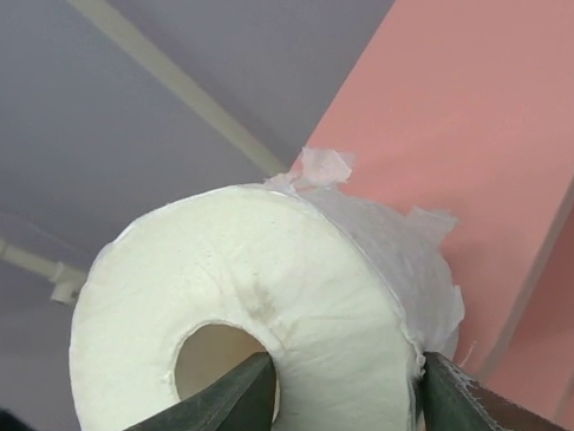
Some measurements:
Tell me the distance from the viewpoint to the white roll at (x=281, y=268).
13 centimeters.
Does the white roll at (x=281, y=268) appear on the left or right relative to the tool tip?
Left.
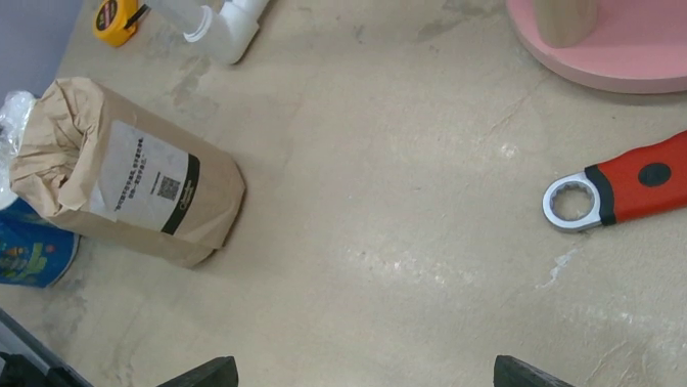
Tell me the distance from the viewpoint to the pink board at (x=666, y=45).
22 centimeters.
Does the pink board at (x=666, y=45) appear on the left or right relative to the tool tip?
Right.
